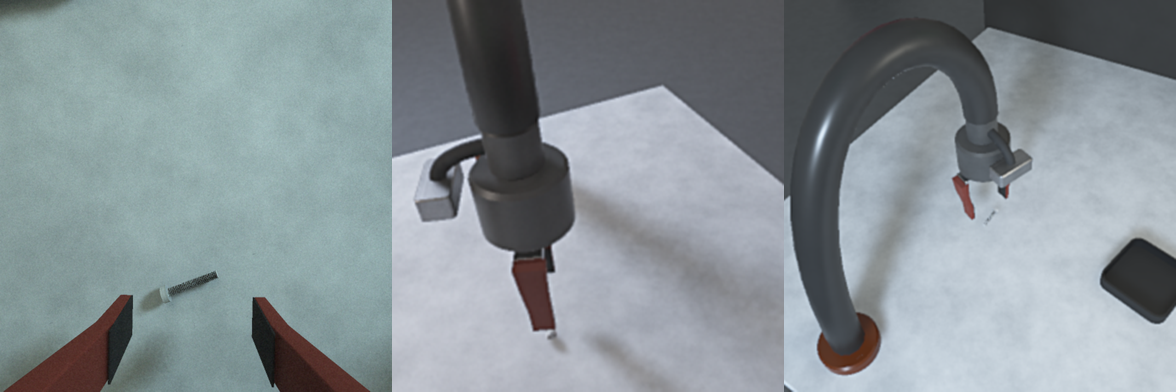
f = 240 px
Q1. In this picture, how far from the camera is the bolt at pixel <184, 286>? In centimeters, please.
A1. 16.3

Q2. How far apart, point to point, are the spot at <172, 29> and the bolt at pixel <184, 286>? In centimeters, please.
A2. 17.5

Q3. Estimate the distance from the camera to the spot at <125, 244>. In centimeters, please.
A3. 17.1

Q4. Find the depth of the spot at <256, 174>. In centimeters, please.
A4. 16.9

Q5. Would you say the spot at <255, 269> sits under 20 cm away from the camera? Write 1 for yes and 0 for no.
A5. 1

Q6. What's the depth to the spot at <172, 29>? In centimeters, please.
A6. 16.6

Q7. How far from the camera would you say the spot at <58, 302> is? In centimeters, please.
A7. 17.3

